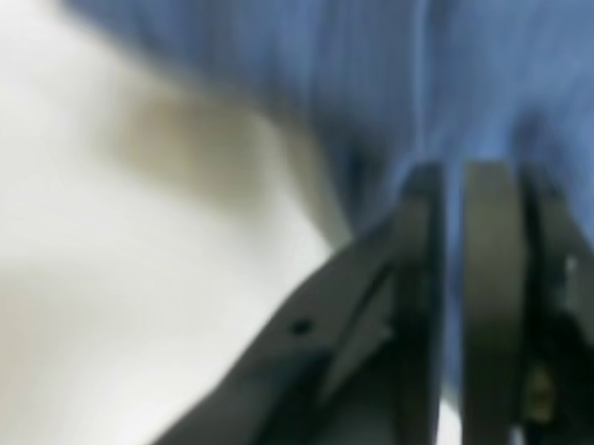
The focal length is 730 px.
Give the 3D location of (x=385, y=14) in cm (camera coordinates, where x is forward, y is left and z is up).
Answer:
(15.2, -1.9, 4.3)

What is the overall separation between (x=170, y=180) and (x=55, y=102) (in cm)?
3.7

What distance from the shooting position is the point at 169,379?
197 millimetres

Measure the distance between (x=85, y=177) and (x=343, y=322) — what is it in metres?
0.138

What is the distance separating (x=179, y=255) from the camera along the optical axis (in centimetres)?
20.2

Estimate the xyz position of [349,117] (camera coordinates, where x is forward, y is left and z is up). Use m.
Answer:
(0.156, -0.012, 0.022)

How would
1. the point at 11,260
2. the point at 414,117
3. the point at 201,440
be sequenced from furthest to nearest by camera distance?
the point at 11,260, the point at 414,117, the point at 201,440

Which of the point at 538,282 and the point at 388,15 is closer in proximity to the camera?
the point at 538,282

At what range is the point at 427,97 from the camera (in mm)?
150

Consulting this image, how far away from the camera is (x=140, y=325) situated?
201 mm

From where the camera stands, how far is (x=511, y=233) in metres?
0.093

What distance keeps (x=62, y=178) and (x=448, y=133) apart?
109 millimetres

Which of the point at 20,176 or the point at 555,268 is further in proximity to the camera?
the point at 20,176

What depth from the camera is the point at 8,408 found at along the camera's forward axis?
0.202 meters

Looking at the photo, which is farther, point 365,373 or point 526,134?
point 526,134

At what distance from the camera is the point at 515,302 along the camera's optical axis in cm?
9.0

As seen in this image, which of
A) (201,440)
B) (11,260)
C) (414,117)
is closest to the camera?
(201,440)

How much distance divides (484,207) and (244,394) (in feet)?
0.136

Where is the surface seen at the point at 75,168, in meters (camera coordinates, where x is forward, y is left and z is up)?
(0.211, 0.055, 0.014)

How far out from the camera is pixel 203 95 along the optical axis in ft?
0.685

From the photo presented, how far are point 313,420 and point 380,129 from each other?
87 mm

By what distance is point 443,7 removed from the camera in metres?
0.150

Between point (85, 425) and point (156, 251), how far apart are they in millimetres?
47
